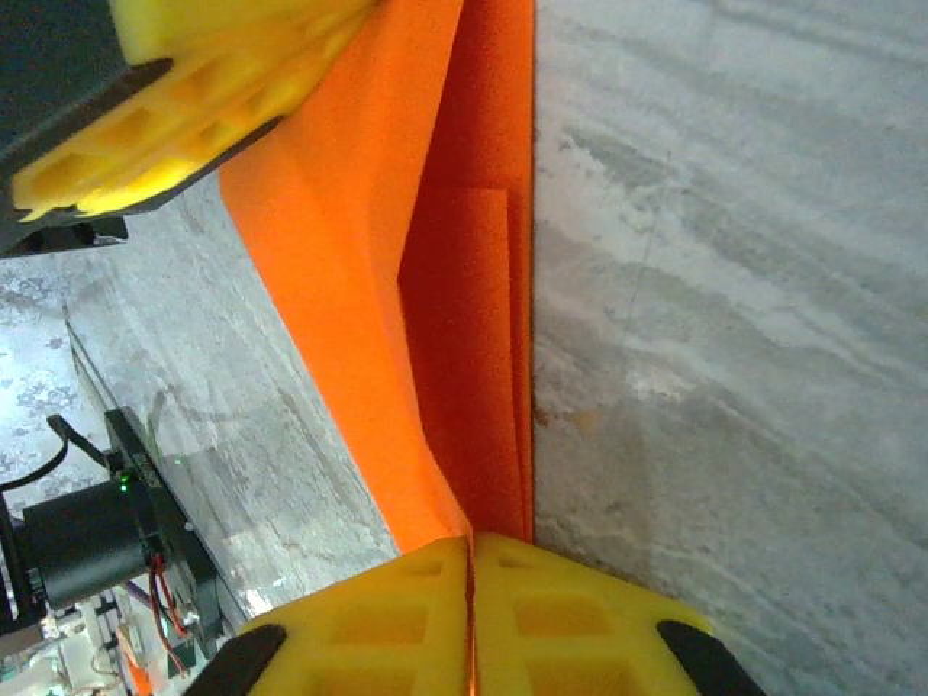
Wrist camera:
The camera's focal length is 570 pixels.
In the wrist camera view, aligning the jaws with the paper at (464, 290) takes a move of 0.001 meters left and 0.044 meters up.
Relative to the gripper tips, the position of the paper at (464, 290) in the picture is higher.
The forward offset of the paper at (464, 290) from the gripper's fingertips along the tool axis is 0.010 meters.
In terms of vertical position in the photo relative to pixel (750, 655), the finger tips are further up.
